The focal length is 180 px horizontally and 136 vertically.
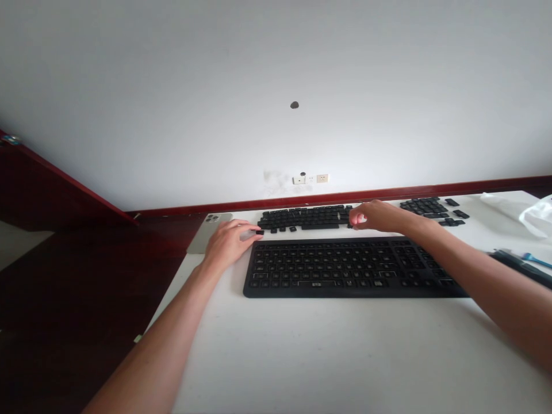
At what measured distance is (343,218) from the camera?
0.451 m

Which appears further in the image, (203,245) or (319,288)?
(203,245)

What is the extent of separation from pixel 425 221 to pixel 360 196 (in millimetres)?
1289

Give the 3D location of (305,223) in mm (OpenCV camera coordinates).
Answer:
(76, 55, 455)

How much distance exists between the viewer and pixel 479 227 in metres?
0.362

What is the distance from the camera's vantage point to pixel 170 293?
0.377 metres

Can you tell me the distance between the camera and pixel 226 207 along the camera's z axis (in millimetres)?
1761

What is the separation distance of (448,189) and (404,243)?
153.1 cm

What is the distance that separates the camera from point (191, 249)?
457 mm

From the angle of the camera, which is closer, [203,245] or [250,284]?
[250,284]

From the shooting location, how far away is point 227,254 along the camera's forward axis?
1.201ft

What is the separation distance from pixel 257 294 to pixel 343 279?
0.532 feet

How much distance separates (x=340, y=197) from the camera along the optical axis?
1506 mm

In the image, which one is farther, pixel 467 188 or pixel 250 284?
pixel 467 188

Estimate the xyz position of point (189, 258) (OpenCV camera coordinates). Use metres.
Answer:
(-0.202, 0.161, 0.439)

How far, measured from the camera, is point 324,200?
5.074 feet

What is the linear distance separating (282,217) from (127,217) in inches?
72.09

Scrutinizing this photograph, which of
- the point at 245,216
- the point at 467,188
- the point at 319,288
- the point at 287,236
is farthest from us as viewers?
the point at 467,188

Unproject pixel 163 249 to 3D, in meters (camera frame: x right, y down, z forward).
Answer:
(-1.095, 0.555, 1.849)

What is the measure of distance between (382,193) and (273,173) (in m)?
0.922

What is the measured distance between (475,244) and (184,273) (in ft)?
2.045

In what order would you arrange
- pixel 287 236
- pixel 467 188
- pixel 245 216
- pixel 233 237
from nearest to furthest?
pixel 233 237 < pixel 287 236 < pixel 245 216 < pixel 467 188

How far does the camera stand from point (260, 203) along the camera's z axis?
1.610 meters
